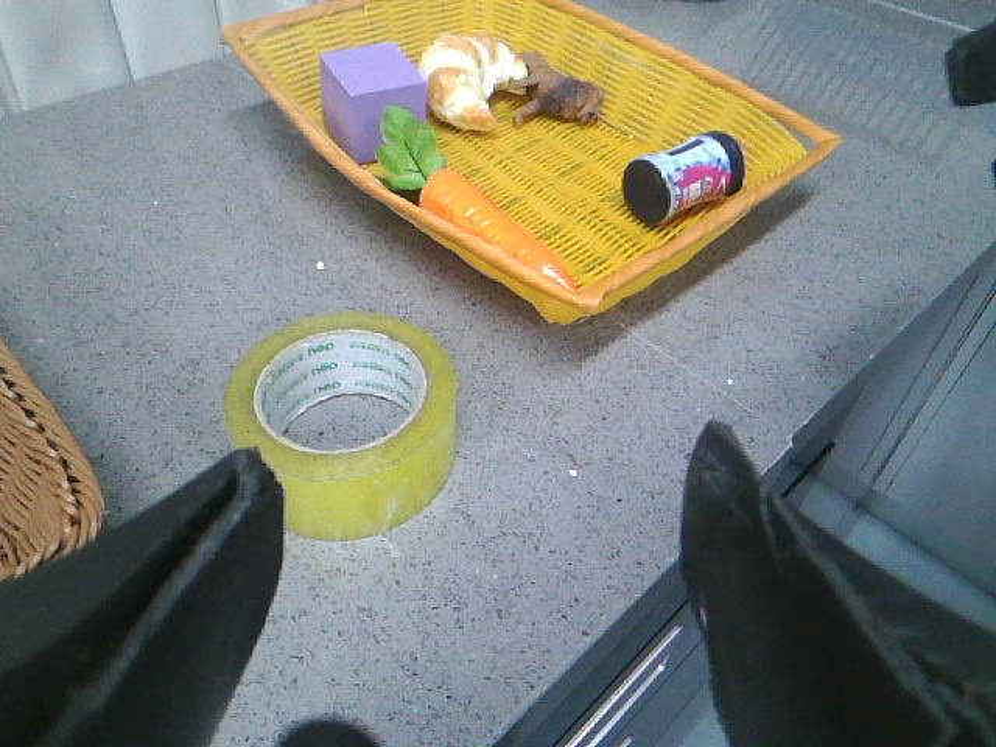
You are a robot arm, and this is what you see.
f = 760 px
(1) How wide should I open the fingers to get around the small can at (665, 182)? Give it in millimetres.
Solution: 41
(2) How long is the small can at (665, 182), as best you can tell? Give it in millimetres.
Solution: 88
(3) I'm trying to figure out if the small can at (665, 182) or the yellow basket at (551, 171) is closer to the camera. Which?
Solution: small can
